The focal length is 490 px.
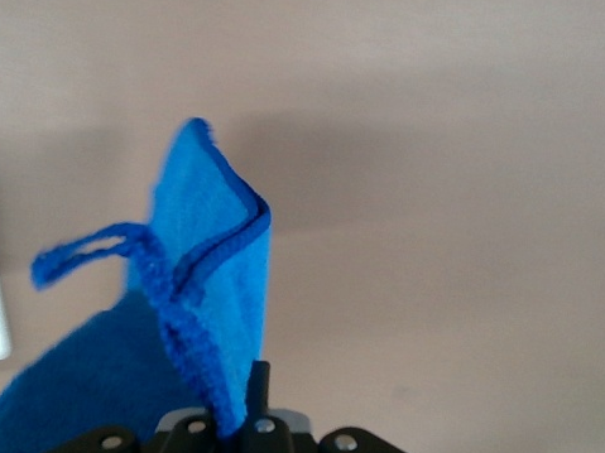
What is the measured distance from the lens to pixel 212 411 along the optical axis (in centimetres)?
12.4

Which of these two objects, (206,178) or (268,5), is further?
(268,5)

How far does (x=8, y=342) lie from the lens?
488 mm

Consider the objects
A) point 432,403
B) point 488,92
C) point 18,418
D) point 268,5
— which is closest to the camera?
point 18,418

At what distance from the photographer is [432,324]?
0.617 meters

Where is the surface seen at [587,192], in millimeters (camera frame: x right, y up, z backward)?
(350, 42, -619)

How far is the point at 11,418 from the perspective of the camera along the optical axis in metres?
0.195

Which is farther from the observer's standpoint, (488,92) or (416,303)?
(416,303)

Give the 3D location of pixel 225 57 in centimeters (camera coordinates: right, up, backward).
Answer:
(-7.4, 16.3, -46.5)

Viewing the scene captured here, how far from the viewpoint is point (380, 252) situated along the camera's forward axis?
0.569 metres

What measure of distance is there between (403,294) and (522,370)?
225 mm

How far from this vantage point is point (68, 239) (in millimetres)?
476

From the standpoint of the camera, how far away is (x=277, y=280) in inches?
21.47

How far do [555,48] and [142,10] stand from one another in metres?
0.439

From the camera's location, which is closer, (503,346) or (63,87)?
(63,87)

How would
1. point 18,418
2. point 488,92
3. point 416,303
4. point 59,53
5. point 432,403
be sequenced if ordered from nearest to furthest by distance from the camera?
point 18,418, point 59,53, point 488,92, point 416,303, point 432,403

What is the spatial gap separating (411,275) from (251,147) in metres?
0.245

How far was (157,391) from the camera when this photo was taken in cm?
20.5

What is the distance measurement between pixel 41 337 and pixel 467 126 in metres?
0.514

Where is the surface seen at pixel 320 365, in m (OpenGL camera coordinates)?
(0.021, -0.167, -0.593)

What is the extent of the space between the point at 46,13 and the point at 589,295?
28.10 inches

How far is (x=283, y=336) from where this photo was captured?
1.865 ft

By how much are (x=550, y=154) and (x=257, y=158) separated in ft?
1.144
